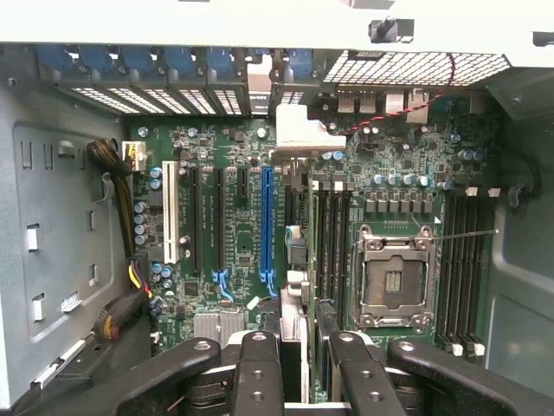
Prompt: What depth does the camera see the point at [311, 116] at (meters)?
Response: 0.290 m, roughly.

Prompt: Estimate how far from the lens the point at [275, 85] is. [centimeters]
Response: It's roughly 18.7 cm from the lens.

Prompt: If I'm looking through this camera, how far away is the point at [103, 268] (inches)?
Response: The camera is 10.1 in from the point at [103, 268].

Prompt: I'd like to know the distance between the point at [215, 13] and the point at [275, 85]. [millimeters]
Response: About 56 mm.

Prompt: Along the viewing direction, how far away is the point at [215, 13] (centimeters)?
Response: That's 13.8 cm.

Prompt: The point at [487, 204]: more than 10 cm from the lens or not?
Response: yep

